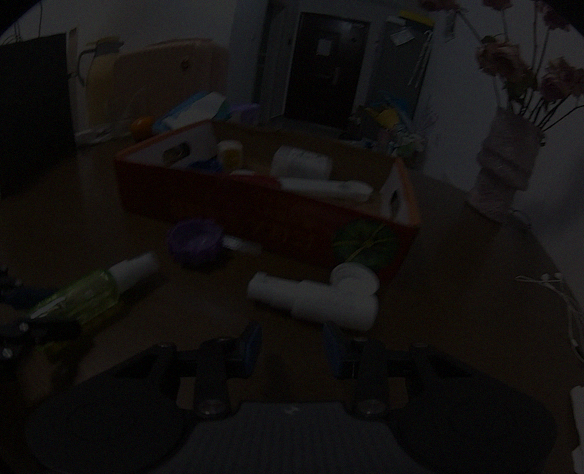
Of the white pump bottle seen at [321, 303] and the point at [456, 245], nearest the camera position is the white pump bottle seen at [321, 303].
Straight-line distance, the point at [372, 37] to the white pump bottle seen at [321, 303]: 195 inches.
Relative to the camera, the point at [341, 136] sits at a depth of 151 inches.
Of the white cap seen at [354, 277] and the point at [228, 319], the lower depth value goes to the point at [228, 319].
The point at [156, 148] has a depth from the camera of 12 inches.
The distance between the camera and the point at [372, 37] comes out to 124 inches.
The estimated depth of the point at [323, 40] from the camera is 133 inches.
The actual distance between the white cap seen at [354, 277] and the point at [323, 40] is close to 194 inches.
